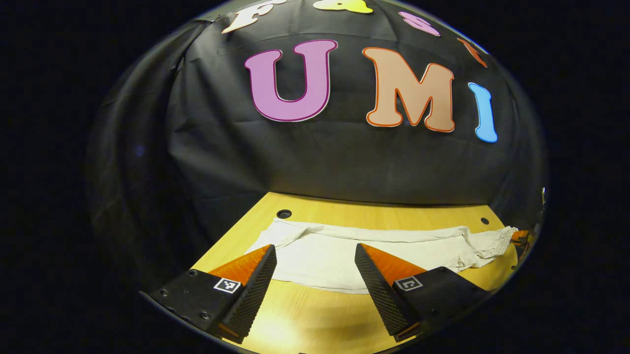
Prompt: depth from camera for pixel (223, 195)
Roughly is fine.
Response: 634 mm

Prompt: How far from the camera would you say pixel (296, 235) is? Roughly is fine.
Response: 416 mm

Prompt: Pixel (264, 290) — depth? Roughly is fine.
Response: 98 mm

